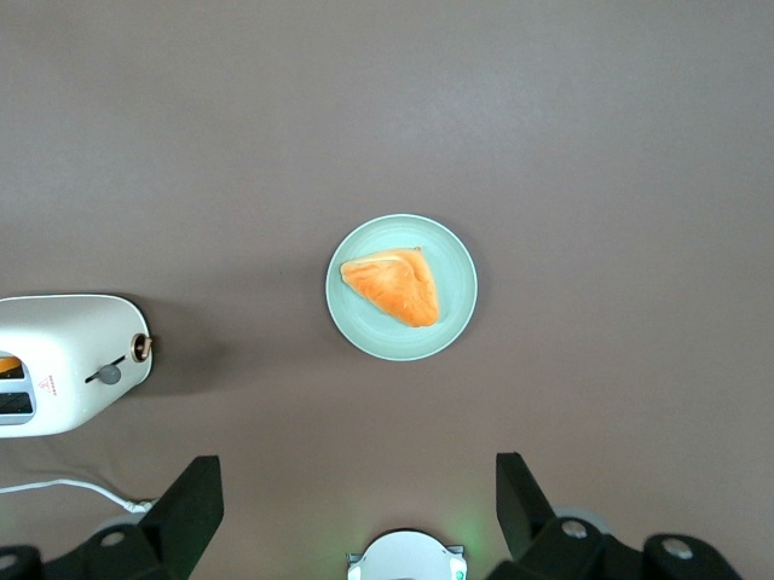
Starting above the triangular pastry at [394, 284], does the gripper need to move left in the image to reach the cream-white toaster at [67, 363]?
yes
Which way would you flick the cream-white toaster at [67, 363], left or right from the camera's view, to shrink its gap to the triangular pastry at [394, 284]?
right
